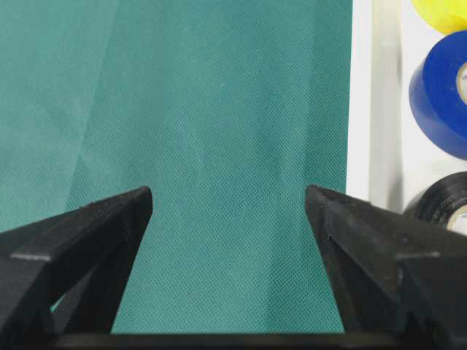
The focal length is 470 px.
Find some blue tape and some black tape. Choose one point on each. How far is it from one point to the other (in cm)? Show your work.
Blue tape: pixel (438, 107), depth ≈ 24.9 cm
Black tape: pixel (435, 207), depth ≈ 23.2 cm
Gap in the image plane ≈ 5.2 cm
Depth gap = 24.9 - 23.2 = 1.7 cm
Total distance = √(gap in the image plane² + depth gap²) = √(5.2² + 1.7²) = 5.5 cm
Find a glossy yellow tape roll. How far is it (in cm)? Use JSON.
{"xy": [446, 14], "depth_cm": 27.6}
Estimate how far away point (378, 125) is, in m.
0.265
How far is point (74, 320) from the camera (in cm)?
11.8
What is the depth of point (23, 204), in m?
0.244
